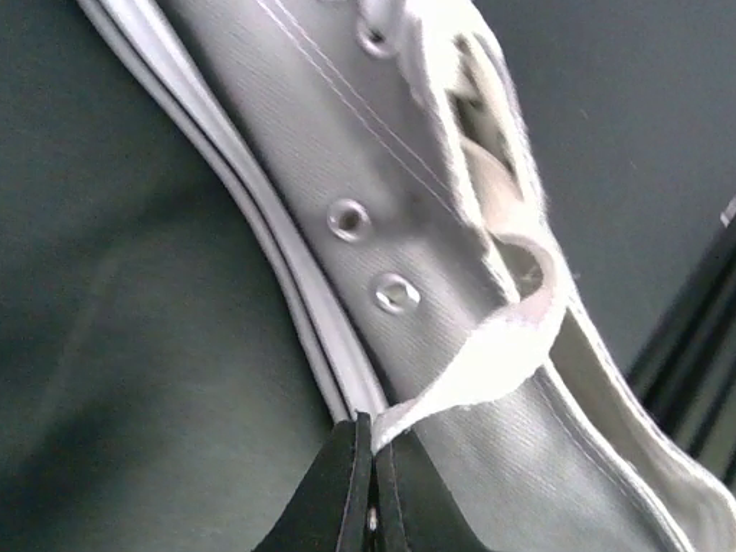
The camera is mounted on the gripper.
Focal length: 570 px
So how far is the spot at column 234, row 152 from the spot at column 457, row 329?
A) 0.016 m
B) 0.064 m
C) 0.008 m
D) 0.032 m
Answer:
B) 0.064 m
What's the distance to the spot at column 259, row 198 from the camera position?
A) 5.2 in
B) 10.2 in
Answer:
A) 5.2 in
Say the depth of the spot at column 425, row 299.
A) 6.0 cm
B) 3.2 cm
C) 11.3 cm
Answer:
C) 11.3 cm
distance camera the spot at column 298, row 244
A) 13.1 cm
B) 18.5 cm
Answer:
A) 13.1 cm
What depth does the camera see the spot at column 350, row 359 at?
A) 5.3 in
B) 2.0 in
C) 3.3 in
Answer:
A) 5.3 in
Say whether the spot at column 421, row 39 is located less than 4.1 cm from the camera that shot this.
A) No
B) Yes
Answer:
A) No
